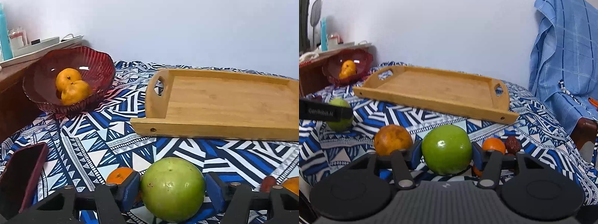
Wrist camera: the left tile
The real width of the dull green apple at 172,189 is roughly 0.051 m.
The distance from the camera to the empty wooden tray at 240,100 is 0.353 m.
